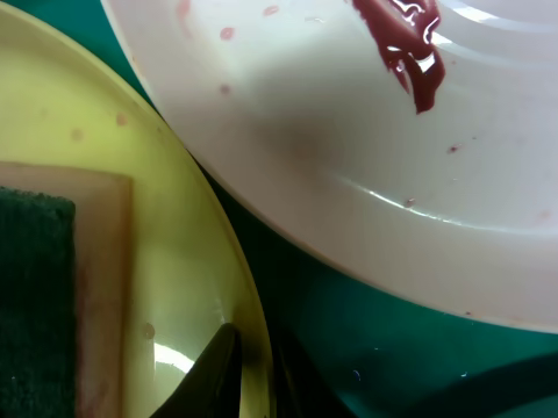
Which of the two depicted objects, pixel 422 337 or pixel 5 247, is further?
pixel 422 337

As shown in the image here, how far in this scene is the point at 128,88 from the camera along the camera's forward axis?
91 millimetres

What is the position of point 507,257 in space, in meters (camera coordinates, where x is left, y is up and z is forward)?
(-0.051, -0.011, 0.088)

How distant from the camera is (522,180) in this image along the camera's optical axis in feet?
0.291

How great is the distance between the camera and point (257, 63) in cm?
8.9

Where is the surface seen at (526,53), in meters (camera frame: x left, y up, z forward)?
(-0.053, 0.034, 0.085)

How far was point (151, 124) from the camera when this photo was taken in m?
0.092

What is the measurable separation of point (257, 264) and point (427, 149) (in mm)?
50

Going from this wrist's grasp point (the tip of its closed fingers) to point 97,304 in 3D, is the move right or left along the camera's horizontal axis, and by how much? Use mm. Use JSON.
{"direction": "left", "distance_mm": 36}

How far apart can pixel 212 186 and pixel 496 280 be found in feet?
0.224

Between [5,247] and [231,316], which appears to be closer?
[5,247]

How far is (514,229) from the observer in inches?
3.54

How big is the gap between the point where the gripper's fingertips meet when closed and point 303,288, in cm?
1.9

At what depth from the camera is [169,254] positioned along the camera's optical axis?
0.317 ft

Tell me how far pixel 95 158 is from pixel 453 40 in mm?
90

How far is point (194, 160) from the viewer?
3.61 inches

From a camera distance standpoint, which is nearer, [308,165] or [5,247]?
[5,247]

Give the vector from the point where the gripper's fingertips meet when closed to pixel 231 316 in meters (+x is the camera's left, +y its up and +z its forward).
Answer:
(0.006, 0.007, 0.000)

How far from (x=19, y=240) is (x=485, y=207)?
0.328 ft

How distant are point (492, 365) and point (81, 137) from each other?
0.395 ft

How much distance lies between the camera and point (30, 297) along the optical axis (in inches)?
2.85

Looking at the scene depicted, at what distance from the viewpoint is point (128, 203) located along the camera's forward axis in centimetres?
9.4

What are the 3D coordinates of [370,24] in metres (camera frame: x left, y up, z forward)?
(-0.020, 0.042, 0.086)

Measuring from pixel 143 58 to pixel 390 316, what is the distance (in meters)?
0.086
